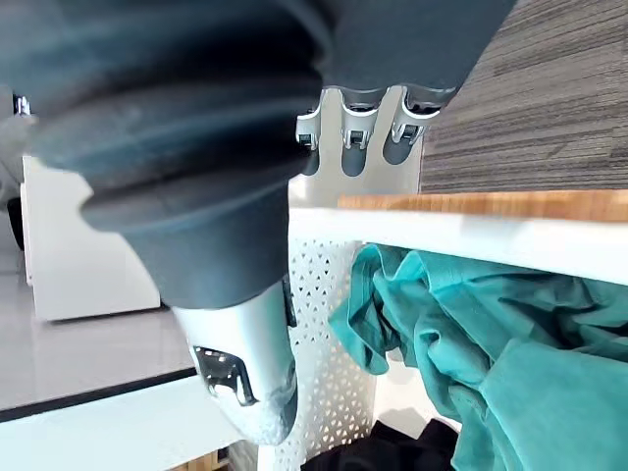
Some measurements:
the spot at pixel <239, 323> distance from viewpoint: 6.1 centimeters.
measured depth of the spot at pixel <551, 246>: 9.6 centimeters.
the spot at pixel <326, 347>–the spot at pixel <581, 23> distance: 68.6 centimeters.
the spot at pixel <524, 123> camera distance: 56.8 centimeters.
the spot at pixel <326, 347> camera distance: 25.0 centimeters.
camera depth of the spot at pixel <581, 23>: 48.5 centimeters.
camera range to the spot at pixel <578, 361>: 11.5 centimeters.
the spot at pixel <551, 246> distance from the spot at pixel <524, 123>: 62.7 centimeters.
